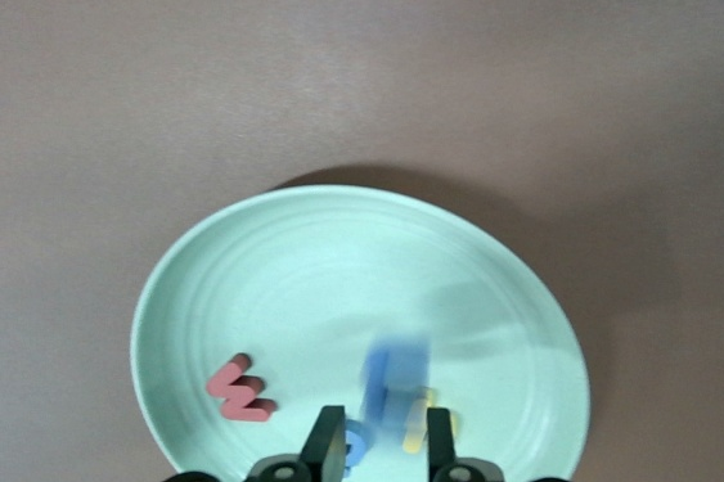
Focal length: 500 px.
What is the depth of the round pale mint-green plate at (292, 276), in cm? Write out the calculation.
Actual size: about 18.6 cm
Edges: (133, 334), (575, 340)
Size in pixels = sqrt((575 - 133)^2 + (340 - 334)^2) = 442 px
Depth = focal length * actual size / size in pixels = 500 * 18.6 / 442 = 21.0 cm
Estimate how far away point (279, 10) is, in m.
0.18
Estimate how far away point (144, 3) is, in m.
0.19
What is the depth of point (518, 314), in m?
0.20
